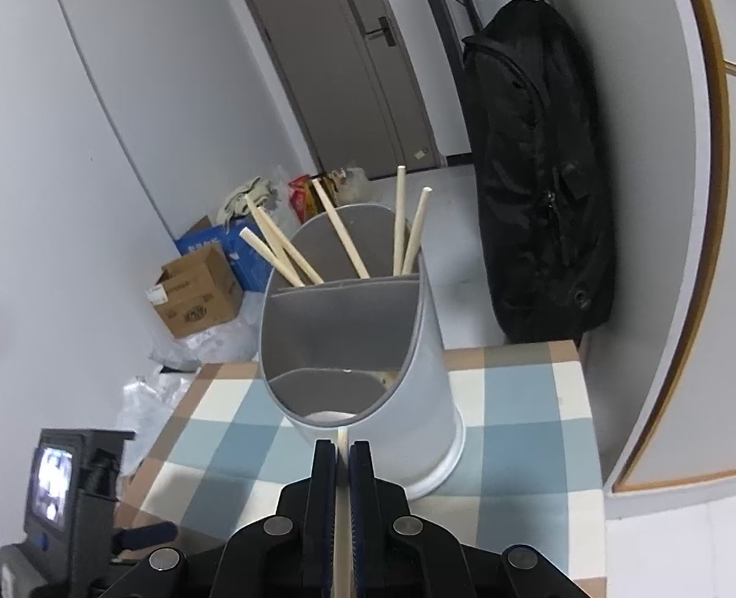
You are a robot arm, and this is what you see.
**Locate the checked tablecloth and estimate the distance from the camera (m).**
(x=519, y=395), 0.286 m

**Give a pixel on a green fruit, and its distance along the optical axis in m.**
I can't answer that: there isn't a green fruit in the photo.

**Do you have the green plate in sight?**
No.

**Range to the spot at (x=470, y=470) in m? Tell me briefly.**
I'd estimate 0.242 m.

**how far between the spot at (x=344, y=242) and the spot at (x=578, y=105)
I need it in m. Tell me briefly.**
Roughly 0.287 m in a straight line.

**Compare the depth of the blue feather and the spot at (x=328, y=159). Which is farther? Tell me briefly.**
I don't see a blue feather.

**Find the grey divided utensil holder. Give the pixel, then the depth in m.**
(x=363, y=359), 0.239 m

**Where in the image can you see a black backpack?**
(x=537, y=180)

